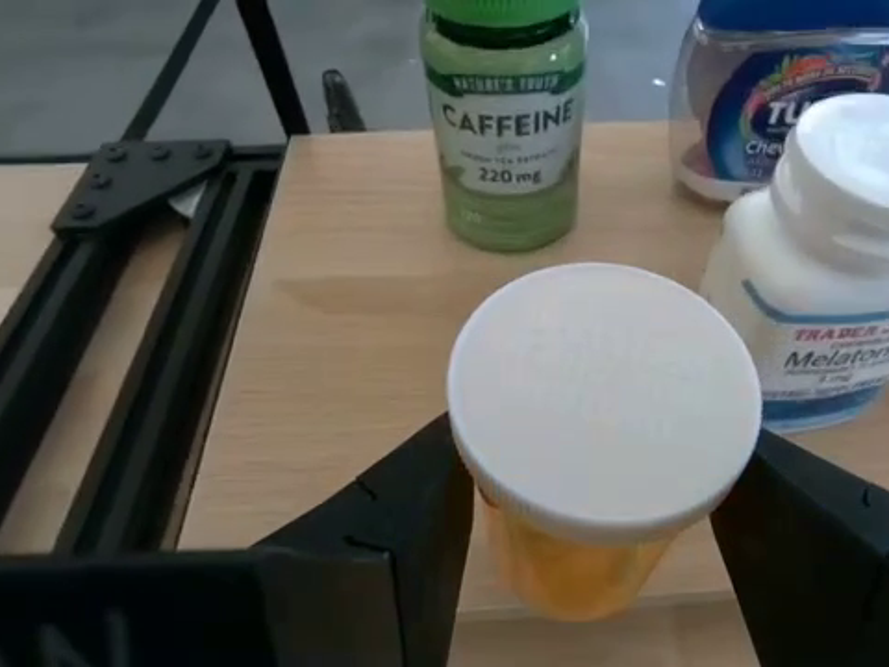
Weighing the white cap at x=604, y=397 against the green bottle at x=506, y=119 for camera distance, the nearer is the white cap.
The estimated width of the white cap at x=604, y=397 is 4 cm.
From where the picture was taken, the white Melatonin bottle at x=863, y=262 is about 11 cm away.
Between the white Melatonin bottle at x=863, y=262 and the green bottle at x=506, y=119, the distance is 10 cm.
